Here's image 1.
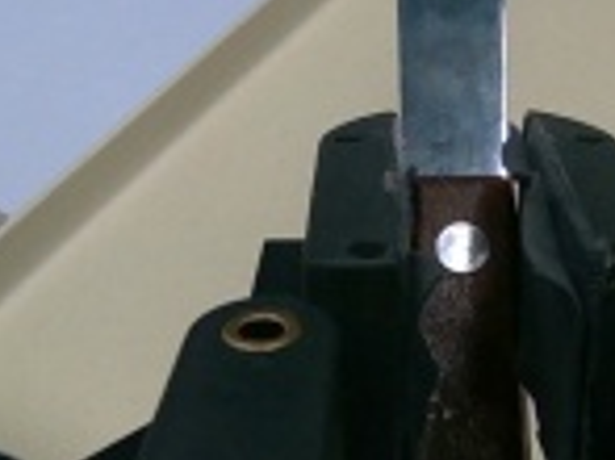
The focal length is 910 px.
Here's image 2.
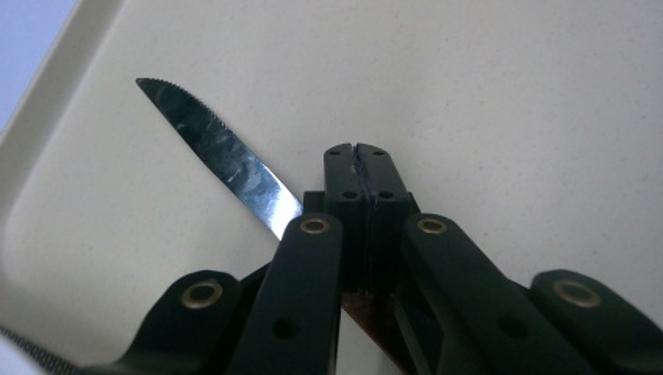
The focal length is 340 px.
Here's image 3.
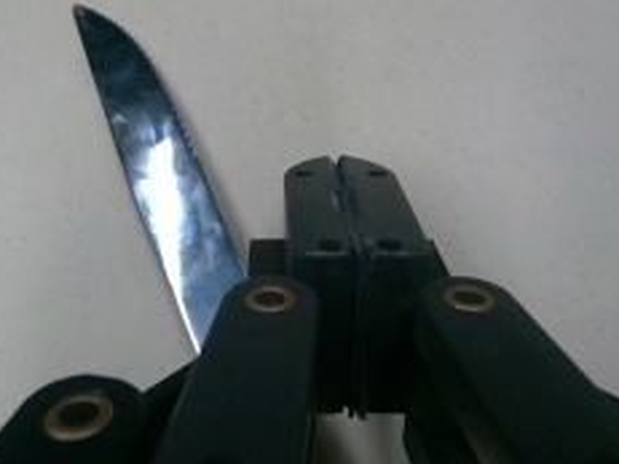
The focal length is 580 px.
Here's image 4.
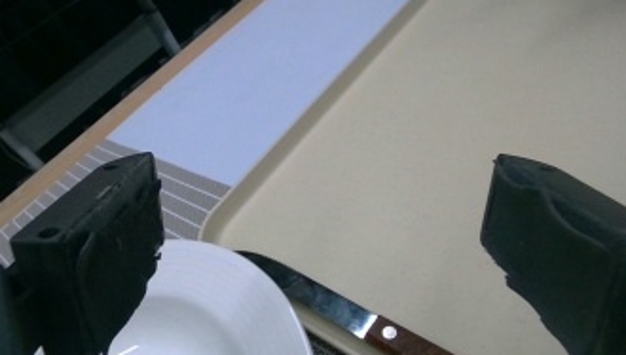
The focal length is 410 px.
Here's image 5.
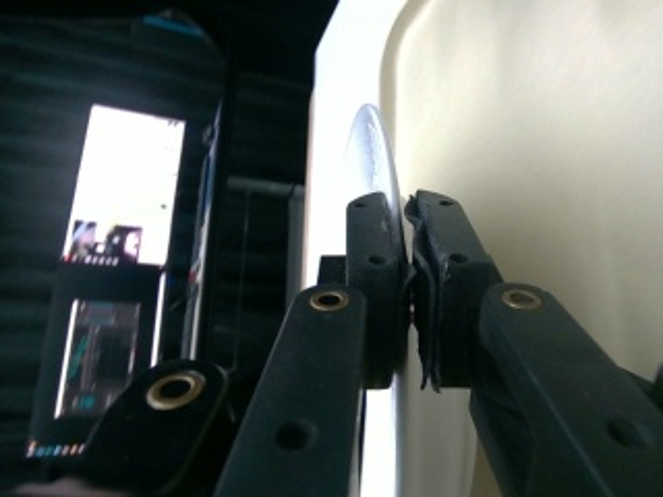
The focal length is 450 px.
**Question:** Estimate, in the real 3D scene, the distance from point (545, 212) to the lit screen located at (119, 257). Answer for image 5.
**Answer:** 1758 mm

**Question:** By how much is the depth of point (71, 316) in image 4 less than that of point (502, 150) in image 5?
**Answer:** 137 mm

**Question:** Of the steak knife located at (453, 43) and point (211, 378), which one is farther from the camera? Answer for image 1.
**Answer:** The steak knife located at (453, 43)

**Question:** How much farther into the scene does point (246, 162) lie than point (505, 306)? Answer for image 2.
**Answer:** 62 mm

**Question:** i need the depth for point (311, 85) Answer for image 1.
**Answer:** 261 mm

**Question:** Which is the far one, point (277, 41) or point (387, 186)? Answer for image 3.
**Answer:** Point (277, 41)

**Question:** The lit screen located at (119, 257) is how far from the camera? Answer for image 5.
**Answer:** 1707 mm

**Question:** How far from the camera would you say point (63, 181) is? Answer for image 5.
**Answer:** 1988 mm

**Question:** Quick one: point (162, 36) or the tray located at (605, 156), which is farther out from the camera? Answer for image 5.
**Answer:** Point (162, 36)

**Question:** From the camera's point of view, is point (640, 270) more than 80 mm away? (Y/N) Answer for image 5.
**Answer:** Y

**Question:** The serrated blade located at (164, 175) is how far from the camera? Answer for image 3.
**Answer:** 115 mm

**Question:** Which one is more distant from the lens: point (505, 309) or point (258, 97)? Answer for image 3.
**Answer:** Point (258, 97)

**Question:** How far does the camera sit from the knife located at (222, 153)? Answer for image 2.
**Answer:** 120 mm

